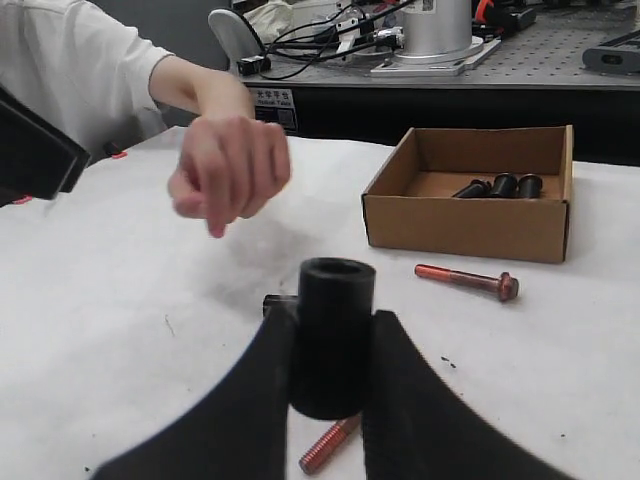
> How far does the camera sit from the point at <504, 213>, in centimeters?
33.8 centimeters.
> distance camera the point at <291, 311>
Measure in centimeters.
11.4 centimeters.
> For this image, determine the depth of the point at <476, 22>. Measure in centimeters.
70.0 centimeters.
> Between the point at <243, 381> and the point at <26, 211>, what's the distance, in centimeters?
61.4 centimeters.
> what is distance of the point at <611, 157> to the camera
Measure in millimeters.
505 millimeters.
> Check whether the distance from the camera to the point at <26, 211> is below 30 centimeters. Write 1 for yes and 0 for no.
0
